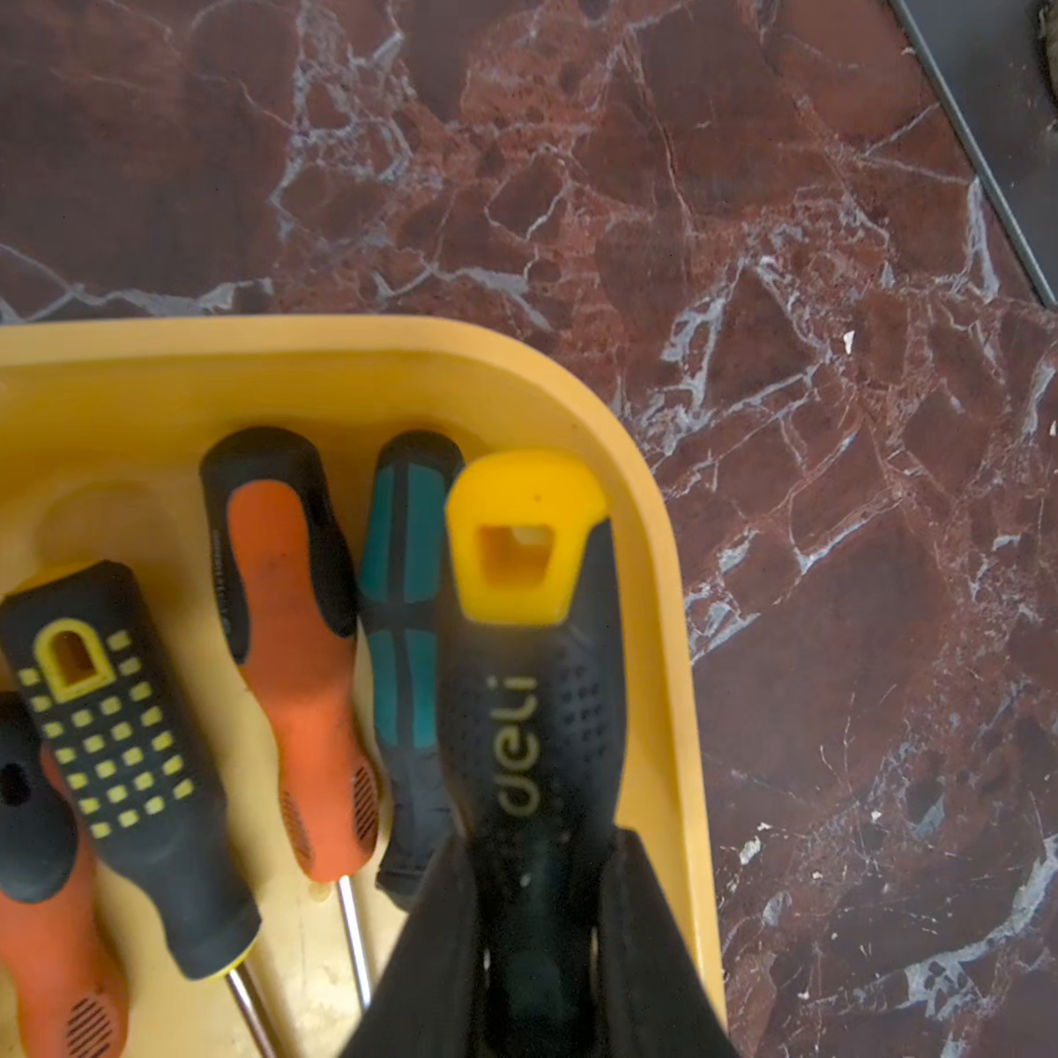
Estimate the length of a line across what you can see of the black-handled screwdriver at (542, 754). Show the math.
Actual size ≈ 2.2 cm
Edges: (441, 754), (623, 754)
Size in pixels = 623 - 441 = 182 px
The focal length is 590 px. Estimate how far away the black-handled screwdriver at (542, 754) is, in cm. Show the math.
Depth = focal length × actual size / size in pixels = 590 × 2.2 / 182 = 7.1 cm
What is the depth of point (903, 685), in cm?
21.6
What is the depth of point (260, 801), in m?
0.154
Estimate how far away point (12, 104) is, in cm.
14.4
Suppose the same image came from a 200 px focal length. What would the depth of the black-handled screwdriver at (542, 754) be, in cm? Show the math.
Depth = focal length × actual size / size in pixels = 200 × 2.2 / 182 = 2.4 cm
